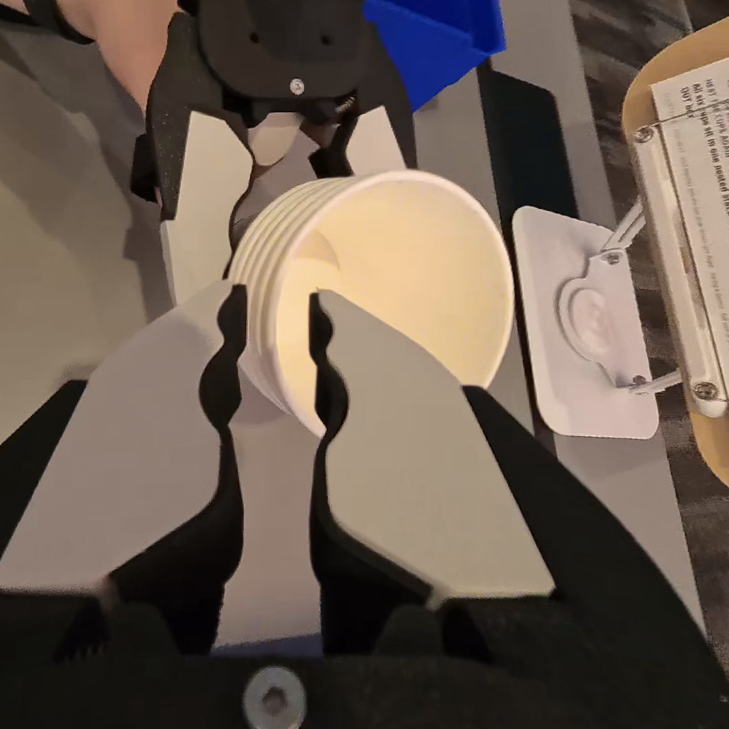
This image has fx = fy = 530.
Q1. In this picture, how far from the camera is pixel [245, 596], in centimetres? Tell me briefly.
A1. Somewhere near 33 cm.

Q2. In this picture, how far from the camera is pixel [313, 333], in centimetres? Tell me briefly.
A2. Somewhere near 12 cm.

Q3. In this picture, how far from the camera is pixel [563, 498], in centimetres? Tell me briefly.
A3. Somewhere near 8 cm.

Q4. In this picture, how far from the camera is pixel [98, 398], in centimetres? Tell me briefly.
A4. Somewhere near 8 cm.

Q5. In this picture, how far from the camera is pixel [29, 463], in centimetres? Tell me briefly.
A5. Somewhere near 7 cm.

